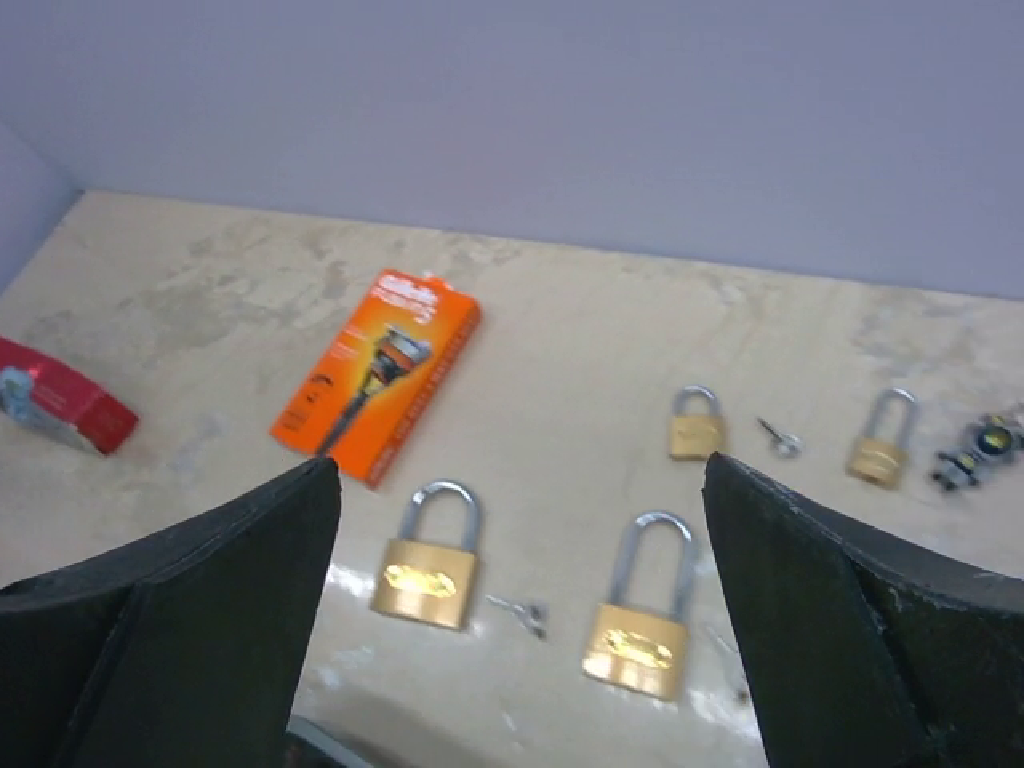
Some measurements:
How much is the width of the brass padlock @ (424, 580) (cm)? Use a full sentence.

The breadth of the brass padlock @ (424, 580) is about 6.7 cm.

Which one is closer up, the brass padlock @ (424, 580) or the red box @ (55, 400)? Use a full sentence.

The brass padlock @ (424, 580) and the red box @ (55, 400) differ in depth, and the closer of them is the brass padlock.

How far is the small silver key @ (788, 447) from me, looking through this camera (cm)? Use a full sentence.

Seen from the camera, the small silver key @ (788, 447) lies at a depth of 43.7 cm.

